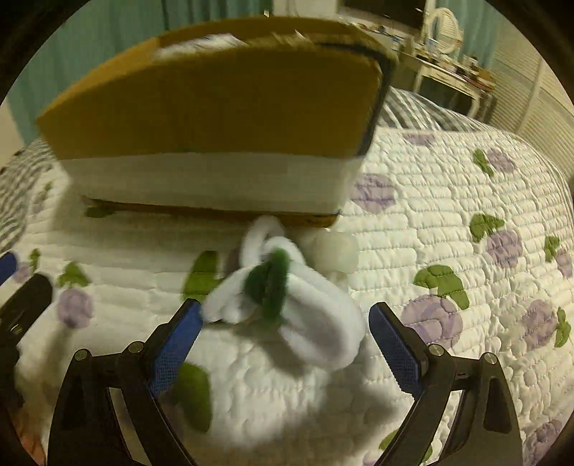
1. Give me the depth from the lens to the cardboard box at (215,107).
Around 0.065m.
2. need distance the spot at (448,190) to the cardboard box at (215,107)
About 0.200m, straight-line.
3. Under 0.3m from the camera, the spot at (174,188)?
yes
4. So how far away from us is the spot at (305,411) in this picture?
Looks like 0.087m.
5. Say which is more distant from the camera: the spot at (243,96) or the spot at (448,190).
The spot at (448,190) is further.
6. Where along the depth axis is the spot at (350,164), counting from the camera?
I'd estimate 0.088m.
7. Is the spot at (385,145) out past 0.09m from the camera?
yes
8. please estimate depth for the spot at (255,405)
Depth: 0.089m.
